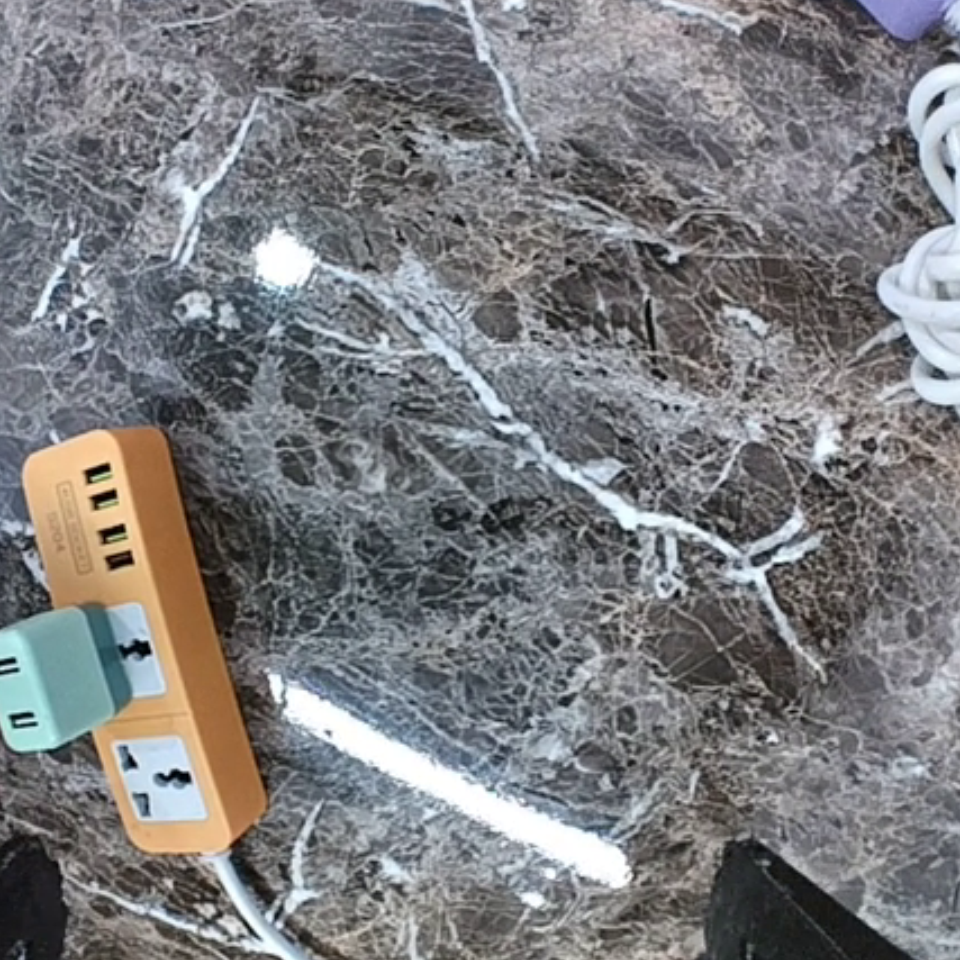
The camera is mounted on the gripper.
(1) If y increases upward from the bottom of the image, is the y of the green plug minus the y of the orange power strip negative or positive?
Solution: negative
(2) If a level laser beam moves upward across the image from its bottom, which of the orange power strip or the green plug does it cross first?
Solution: the green plug
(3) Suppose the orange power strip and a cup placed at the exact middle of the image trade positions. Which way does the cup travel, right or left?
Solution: left
